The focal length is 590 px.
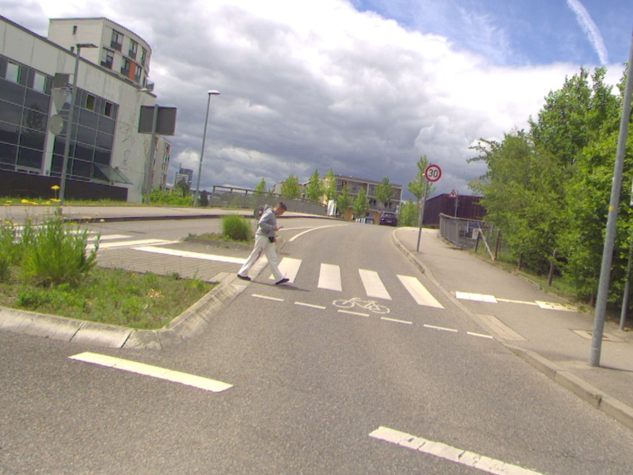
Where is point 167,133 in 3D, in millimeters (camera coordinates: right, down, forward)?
(-6658, -4549, 27979)

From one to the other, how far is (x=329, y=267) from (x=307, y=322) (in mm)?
6879

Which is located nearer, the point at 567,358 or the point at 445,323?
the point at 567,358

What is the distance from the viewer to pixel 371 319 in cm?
909

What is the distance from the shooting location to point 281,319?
8208 mm

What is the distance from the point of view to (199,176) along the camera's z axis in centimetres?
3251

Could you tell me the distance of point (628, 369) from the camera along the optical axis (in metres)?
7.04

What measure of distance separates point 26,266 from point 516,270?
1369 cm

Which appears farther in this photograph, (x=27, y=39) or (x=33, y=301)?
(x=27, y=39)

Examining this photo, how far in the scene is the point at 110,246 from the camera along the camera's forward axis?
14.4m

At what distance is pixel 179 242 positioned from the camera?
1650 centimetres

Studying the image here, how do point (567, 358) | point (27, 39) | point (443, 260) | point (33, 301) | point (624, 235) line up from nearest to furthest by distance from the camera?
1. point (33, 301)
2. point (567, 358)
3. point (624, 235)
4. point (443, 260)
5. point (27, 39)

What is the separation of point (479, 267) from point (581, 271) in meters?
4.75

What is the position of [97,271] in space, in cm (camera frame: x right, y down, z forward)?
(-320, 49, 924)

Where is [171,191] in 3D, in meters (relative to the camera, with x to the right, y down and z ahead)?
(-17.75, -5.57, 76.51)

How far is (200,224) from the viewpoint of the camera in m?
24.3

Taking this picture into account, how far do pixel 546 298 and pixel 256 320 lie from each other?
27.4 ft

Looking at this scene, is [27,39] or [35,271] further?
[27,39]

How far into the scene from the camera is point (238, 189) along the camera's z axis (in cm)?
3667

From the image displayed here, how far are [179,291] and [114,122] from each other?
4374cm

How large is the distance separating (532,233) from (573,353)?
31.2ft

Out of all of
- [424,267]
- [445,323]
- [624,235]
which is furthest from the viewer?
[424,267]

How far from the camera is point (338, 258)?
17.3 m
